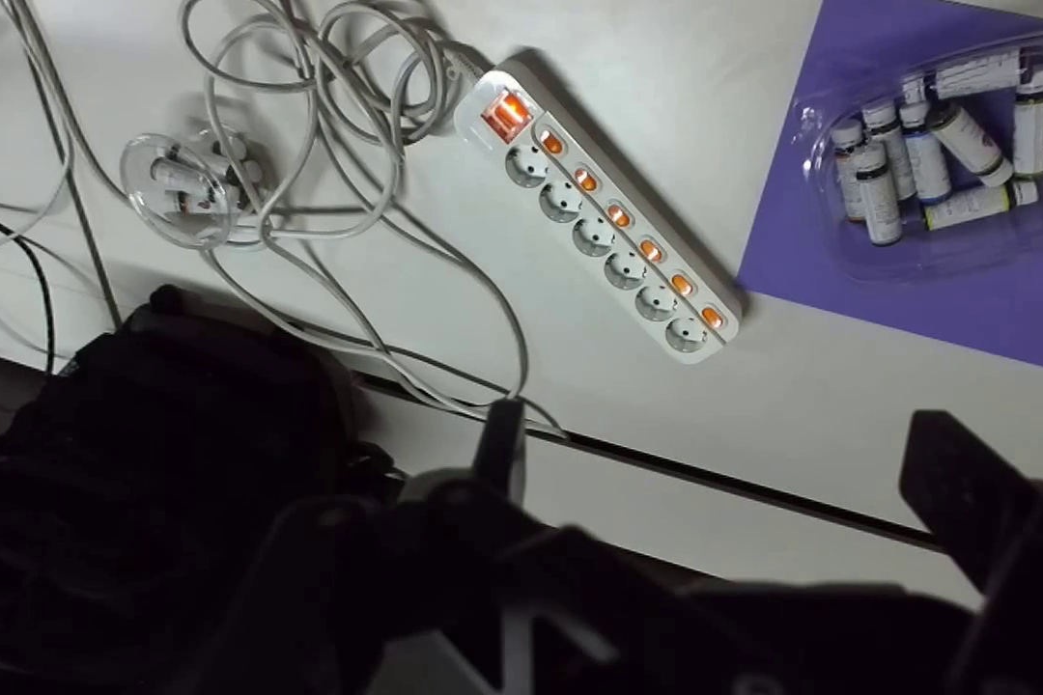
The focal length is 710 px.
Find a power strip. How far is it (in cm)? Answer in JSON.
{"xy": [618, 237], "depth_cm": 62.8}
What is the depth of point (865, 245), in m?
0.605
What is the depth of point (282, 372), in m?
0.813
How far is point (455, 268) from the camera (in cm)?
73.0
